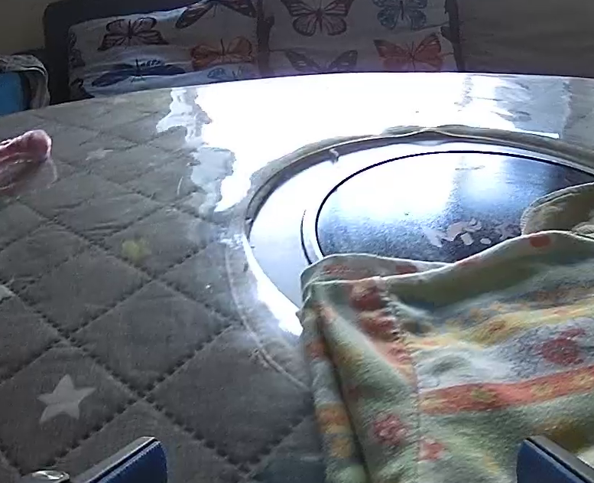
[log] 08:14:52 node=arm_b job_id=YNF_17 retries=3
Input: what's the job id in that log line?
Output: YNF_17
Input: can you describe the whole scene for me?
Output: it's a close view across a round surface with a grey, star-patterned covering, with bright light glaring off the far side. a colourful floral and striped cloth lies partly over a dark round panel, and butterfly-print cushions sit behind. two blue gripper tips poke in at the bottom.
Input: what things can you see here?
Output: a quilted grey cover under clear plastic, a round dark inset, a patterned cloth, part of a hand at the left edge, and some butterfly-print fabric at the back.
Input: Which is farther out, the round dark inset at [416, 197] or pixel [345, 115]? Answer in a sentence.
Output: Checking the round dark inset at [416, 197] against pixel [345, 115], the farther from the camera turns out to be pixel [345, 115].
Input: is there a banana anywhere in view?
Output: no, there's no banana in view.
